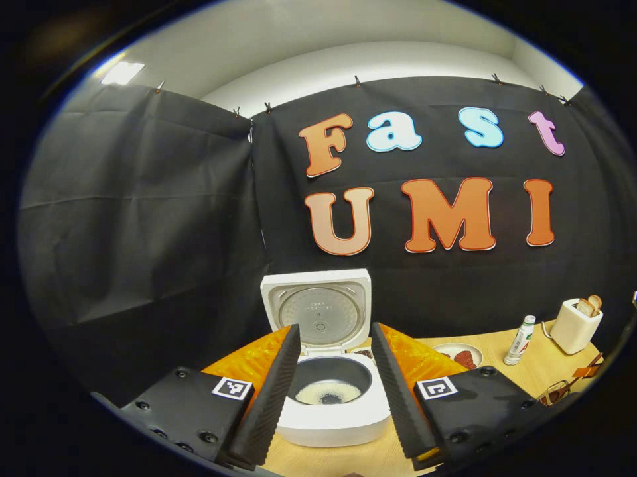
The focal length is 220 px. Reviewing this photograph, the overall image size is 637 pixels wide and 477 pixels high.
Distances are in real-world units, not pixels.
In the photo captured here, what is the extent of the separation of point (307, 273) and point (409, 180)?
57.5 centimetres

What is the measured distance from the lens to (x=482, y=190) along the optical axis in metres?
0.575

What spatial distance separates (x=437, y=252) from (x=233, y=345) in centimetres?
98.9

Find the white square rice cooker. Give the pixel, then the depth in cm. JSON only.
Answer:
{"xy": [334, 397], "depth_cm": 40.5}

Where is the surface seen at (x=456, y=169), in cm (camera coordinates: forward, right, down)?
(62.7, 50.3, -29.3)

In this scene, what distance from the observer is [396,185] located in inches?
30.09

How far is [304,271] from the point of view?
3.438ft

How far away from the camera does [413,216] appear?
28.86 inches

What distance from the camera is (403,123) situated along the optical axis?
71.8 centimetres

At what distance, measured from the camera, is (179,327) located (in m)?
0.609

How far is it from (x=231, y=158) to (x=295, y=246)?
0.647 m

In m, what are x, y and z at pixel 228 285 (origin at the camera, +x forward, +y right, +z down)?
(0.868, -0.404, 0.238)

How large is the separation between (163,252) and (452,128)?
3.958ft

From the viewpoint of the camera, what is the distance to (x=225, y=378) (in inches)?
2.55

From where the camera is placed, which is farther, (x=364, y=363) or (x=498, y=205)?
(x=498, y=205)

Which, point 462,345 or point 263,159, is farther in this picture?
point 263,159

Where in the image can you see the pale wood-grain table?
(546, 371)

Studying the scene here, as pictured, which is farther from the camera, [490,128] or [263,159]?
[263,159]

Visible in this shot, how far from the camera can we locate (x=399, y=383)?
0.066 m
